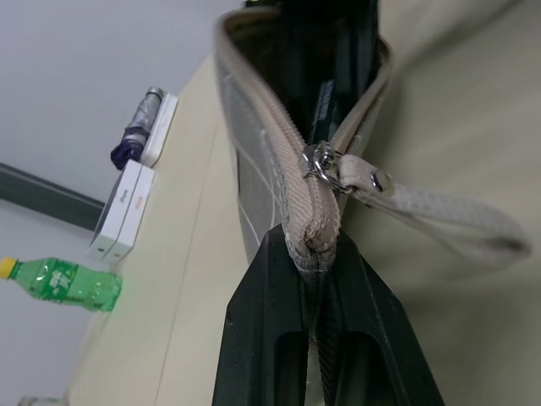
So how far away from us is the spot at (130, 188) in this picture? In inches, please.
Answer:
22.7 in.
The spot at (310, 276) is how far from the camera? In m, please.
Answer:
0.070 m.
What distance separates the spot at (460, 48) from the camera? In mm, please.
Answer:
147 mm.
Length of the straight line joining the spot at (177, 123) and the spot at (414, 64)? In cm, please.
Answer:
55.5 cm.
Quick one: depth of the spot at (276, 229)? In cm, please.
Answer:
8.2 cm.
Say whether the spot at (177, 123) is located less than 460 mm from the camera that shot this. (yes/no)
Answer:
No.
